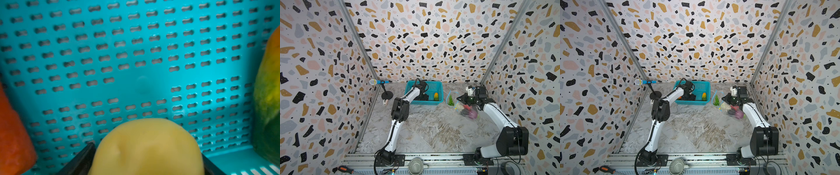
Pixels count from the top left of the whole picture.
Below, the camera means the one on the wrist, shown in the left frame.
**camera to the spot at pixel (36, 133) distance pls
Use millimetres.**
92 millimetres

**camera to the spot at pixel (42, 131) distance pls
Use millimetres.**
92 millimetres

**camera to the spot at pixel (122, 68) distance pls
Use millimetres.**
89 millimetres

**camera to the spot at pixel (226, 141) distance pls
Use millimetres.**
109 millimetres

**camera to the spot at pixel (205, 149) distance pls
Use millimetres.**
108 millimetres

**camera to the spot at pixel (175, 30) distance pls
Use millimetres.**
86 millimetres

